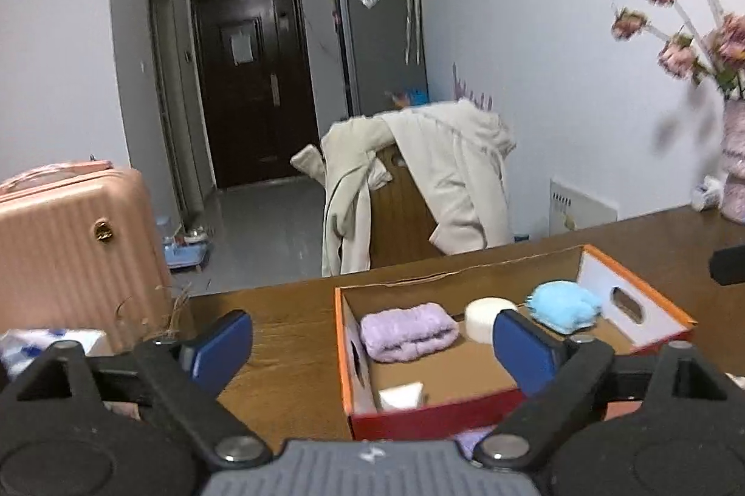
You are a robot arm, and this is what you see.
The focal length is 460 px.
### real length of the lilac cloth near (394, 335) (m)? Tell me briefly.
0.106 metres.

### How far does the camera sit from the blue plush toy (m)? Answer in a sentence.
The blue plush toy sits about 0.481 metres away.

